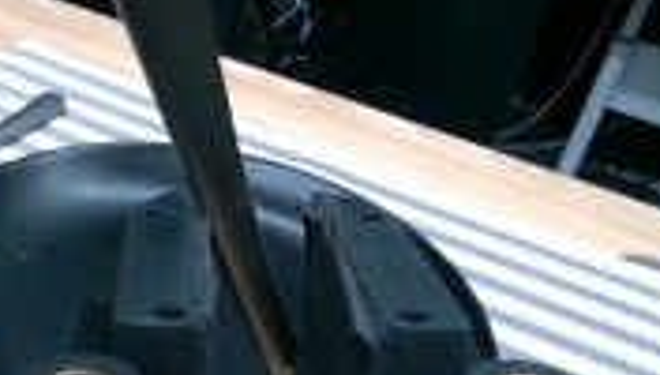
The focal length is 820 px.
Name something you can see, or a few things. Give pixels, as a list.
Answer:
- metal fork [185,69]

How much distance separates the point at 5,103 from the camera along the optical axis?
428 mm

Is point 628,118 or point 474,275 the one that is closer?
point 474,275

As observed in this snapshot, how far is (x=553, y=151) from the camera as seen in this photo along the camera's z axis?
1.933 meters

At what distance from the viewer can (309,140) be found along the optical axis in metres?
0.466

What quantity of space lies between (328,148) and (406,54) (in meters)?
1.487

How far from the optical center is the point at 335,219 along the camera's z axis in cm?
10.3

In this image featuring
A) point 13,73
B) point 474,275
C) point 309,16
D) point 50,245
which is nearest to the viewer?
point 50,245

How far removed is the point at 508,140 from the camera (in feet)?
6.363

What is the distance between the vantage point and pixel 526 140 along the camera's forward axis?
6.443 feet

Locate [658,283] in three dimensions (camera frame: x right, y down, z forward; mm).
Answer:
(151, 46, 411)

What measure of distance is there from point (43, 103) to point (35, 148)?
4.1cm

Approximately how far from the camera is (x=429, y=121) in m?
1.847

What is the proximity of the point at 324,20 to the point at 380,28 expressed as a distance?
0.135 meters

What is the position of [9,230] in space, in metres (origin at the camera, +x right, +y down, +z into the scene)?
(-0.127, 0.017, 0.306)

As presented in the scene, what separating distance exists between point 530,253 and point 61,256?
0.736 feet

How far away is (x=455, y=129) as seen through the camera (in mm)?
1770

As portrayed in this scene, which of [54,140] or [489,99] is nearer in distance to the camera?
[54,140]
